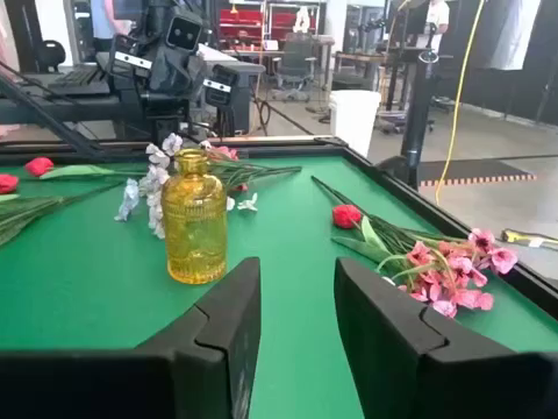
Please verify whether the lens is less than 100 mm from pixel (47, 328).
no

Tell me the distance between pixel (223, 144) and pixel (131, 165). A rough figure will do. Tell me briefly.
The direct distance between pixel (223, 144) and pixel (131, 165) works out to 195 mm.

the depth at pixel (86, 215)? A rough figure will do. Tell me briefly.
The camera is separated from pixel (86, 215) by 511 mm.

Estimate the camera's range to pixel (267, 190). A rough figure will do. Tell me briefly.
Relative to the camera, pixel (267, 190) sits at a depth of 622 mm.

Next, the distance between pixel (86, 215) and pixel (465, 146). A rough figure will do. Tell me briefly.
The Euclidean distance from pixel (86, 215) to pixel (465, 146) measures 4279 mm.

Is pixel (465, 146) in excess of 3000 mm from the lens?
yes

